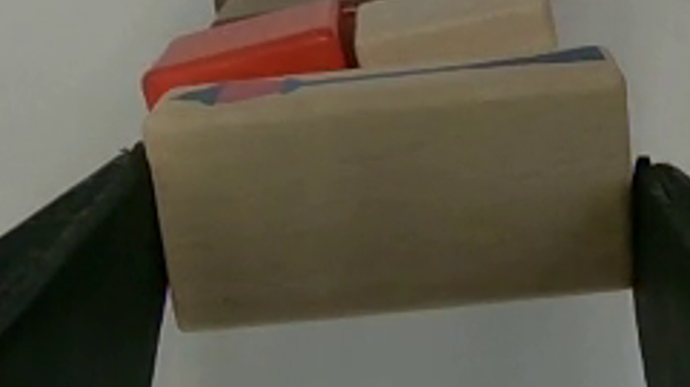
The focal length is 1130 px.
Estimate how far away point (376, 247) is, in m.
0.139
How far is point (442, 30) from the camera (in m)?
0.168
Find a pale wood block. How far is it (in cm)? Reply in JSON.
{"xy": [359, 190], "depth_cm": 13.7}
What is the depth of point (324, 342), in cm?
31.9
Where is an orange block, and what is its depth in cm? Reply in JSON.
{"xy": [293, 38], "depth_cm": 17.1}
